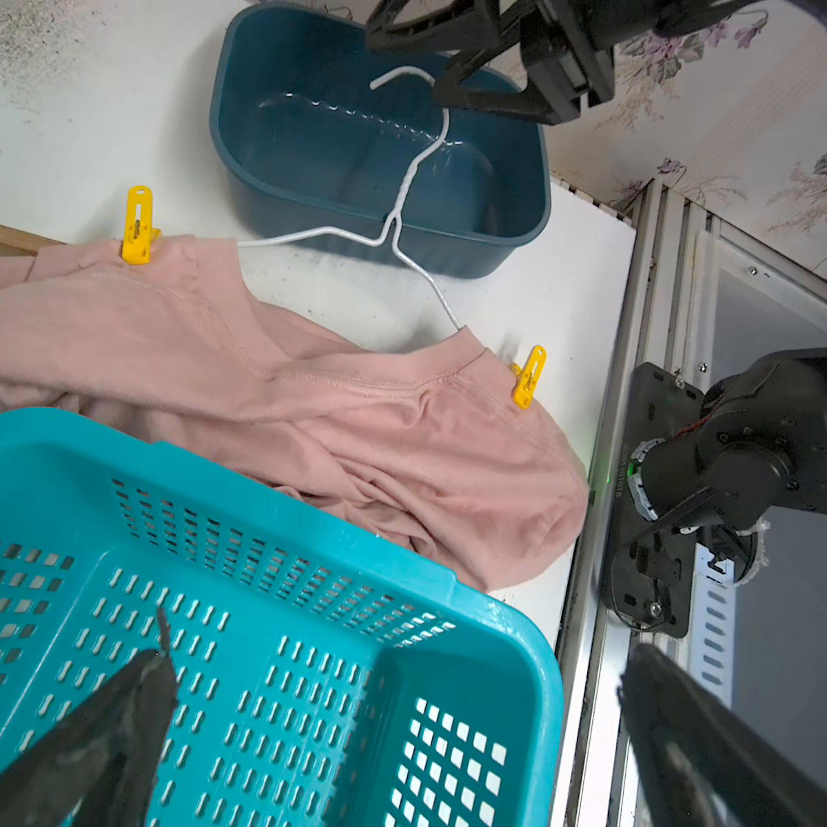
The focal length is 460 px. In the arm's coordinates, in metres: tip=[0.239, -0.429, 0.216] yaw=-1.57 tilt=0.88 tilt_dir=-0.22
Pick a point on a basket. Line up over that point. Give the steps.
Basket: at (369, 690)
Going straight down, the gripper lands at: (318, 628)
Offset right in the picture ≈ 0.033 m
Offset up in the picture ≈ -0.033 m
Picture right, in the arm's axes = (cos(yaw), sin(yaw)) = (cos(-1.57), sin(-1.57)) = (0.001, -1.000)
Picture up, in the arm's axes = (-sin(yaw), cos(yaw)) = (1.000, 0.001)
Move = offset right × picture right + offset up × picture up = 0.033 × (0.001, -1.000) + (-0.033) × (1.000, 0.001) = (-0.033, -0.033) m
New position = tip + move = (0.239, -0.429) + (-0.033, -0.033) = (0.206, -0.462) m
Distance to move = √((-0.033)² + (-0.033)²) = 0.047 m
Lined up before the move (within 0.02 m)? 0.047 ≥ 0.02, so no
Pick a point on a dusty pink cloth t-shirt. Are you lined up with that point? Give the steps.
Dusty pink cloth t-shirt: at (402, 440)
Going straight down, the gripper lands at: (318, 628)
Offset right in the picture ≈ 0.043 m
Offset up in the picture ≈ 0.101 m
Picture right, in the arm's axes = (cos(yaw), sin(yaw)) = (cos(-1.57), sin(-1.57)) = (0.001, -1.000)
Picture up, in the arm's axes = (-sin(yaw), cos(yaw)) = (1.000, 0.001)
Move = offset right × picture right + offset up × picture up = 0.043 × (0.001, -1.000) + 0.101 × (1.000, 0.001) = (0.101, -0.043) m
New position = tip + move = (0.239, -0.429) + (0.101, -0.043) = (0.340, -0.472) m
Distance to move = √(0.101² + (-0.043)²) = 0.110 m
Lined up (within 0.02 m)? 0.110 ≥ 0.02, so no
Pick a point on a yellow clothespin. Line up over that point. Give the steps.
Yellow clothespin: at (530, 374)
Going straight down, the gripper lands at: (318, 628)
Offset right in the picture ≈ 0.141 m
Offset up in the picture ≈ 0.157 m
Picture right, in the arm's axes = (cos(yaw), sin(yaw)) = (cos(-1.57), sin(-1.57)) = (0.001, -1.000)
Picture up, in the arm's axes = (-sin(yaw), cos(yaw)) = (1.000, 0.001)
Move = offset right × picture right + offset up × picture up = 0.141 × (0.001, -1.000) + 0.157 × (1.000, 0.001) = (0.157, -0.141) m
New position = tip + move = (0.239, -0.429) + (0.157, -0.141) = (0.396, -0.570) m
Distance to move = √(0.157² + (-0.141)²) = 0.211 m
Lined up before the move (within 0.02 m)? 0.211 ≥ 0.02, so no
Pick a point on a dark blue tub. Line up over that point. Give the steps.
Dark blue tub: at (319, 142)
Going straight down, the gripper lands at: (318, 628)
Offset right in the picture ≈ -0.020 m
Offset up in the picture ≈ 0.348 m
Picture right, in the arm's axes = (cos(yaw), sin(yaw)) = (cos(-1.57), sin(-1.57)) = (0.001, -1.000)
Picture up, in the arm's axes = (-sin(yaw), cos(yaw)) = (1.000, 0.001)
Move = offset right × picture right + offset up × picture up = -0.020 × (0.001, -1.000) + 0.348 × (1.000, 0.001) = (0.348, 0.020) m
New position = tip + move = (0.239, -0.429) + (0.348, 0.020) = (0.587, -0.409) m
Distance to move = √(0.348² + 0.020²) = 0.349 m
Lined up before the move (within 0.02 m)? 0.349 ≥ 0.02, so no
